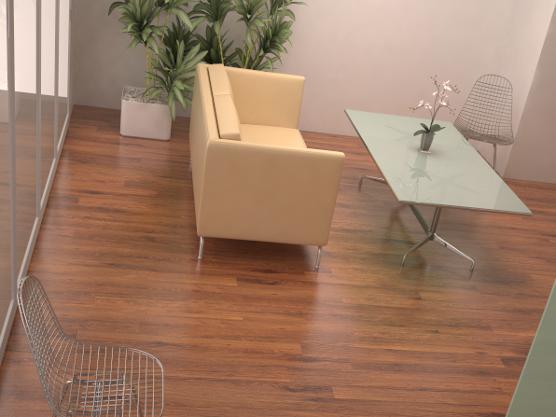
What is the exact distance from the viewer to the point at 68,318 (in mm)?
4490

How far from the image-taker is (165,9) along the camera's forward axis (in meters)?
7.28

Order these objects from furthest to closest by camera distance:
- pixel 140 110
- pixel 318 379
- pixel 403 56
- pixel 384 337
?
pixel 403 56, pixel 140 110, pixel 384 337, pixel 318 379

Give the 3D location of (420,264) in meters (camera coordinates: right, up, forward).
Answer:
(1.01, -0.39, 5.79)

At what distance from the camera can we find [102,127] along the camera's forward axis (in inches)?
289

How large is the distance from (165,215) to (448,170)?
2049 millimetres

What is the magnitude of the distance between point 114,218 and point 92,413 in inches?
107

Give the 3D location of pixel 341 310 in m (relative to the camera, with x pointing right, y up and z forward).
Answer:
(0.39, -0.62, 5.02)

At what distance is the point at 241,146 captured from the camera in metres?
5.09

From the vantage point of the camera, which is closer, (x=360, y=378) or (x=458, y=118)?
(x=360, y=378)

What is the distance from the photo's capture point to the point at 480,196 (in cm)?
560

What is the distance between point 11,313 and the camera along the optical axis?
4277 mm

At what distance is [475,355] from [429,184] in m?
1.37

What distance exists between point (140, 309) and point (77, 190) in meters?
1.66

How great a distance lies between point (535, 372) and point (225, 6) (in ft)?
14.6

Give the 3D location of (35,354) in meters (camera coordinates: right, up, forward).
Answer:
(-0.87, -0.52, 2.93)

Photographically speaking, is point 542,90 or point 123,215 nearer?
point 123,215

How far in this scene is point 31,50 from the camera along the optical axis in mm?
4595

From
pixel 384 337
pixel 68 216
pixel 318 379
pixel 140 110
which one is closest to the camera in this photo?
pixel 318 379

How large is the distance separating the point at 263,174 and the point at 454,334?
5.03 ft

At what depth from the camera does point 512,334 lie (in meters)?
5.06

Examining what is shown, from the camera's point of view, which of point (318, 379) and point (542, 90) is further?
point (542, 90)

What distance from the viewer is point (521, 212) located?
17.9 ft
